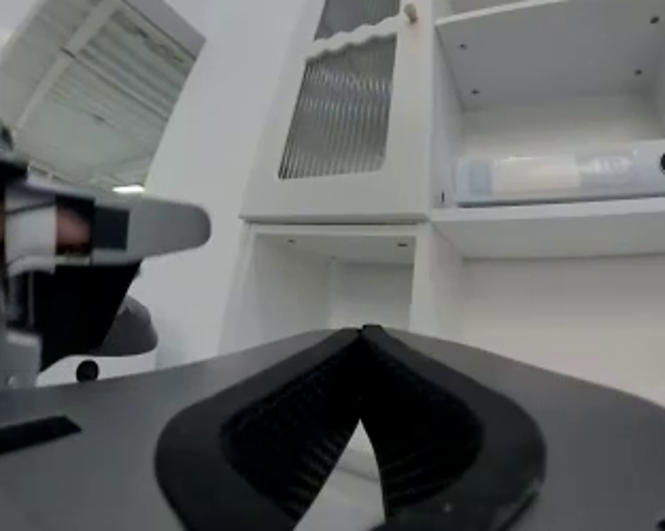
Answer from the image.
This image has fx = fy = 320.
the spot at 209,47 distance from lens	1.328 m.
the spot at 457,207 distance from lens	0.339 m.
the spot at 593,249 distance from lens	0.380 m.
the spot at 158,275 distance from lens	1.026 m.
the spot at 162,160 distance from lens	1.231 m.
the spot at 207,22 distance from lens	1.383 m.
